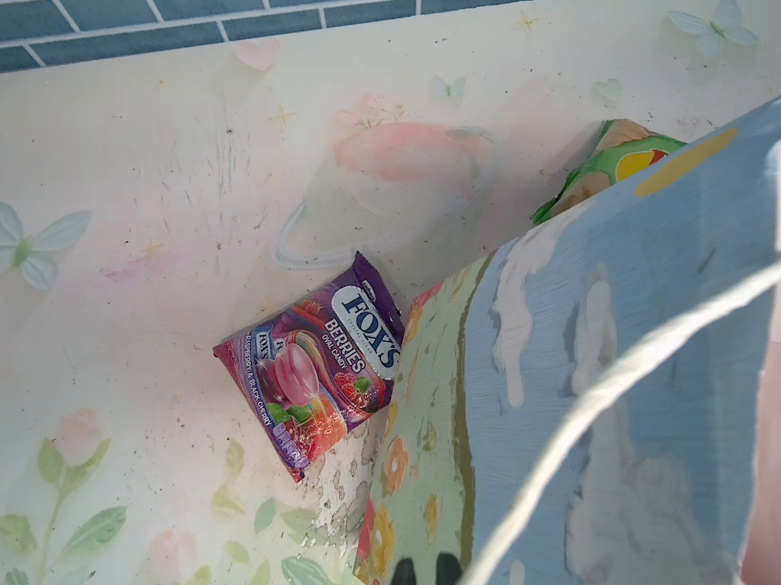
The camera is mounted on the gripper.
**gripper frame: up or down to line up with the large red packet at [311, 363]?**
down

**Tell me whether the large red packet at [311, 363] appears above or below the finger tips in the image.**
above

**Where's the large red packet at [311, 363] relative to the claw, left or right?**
left

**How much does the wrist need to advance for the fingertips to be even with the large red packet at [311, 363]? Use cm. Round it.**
23 cm

